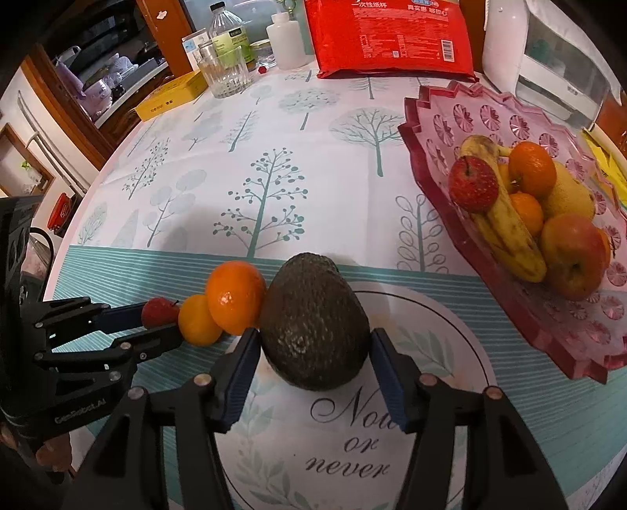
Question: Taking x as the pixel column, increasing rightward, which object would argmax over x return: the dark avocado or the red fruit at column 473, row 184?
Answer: the red fruit

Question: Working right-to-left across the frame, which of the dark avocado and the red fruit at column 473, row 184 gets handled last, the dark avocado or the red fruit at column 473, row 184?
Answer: the dark avocado

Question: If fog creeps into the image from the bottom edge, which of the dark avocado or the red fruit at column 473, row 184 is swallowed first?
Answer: the dark avocado

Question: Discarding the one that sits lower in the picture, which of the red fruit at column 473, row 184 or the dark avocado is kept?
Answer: the red fruit

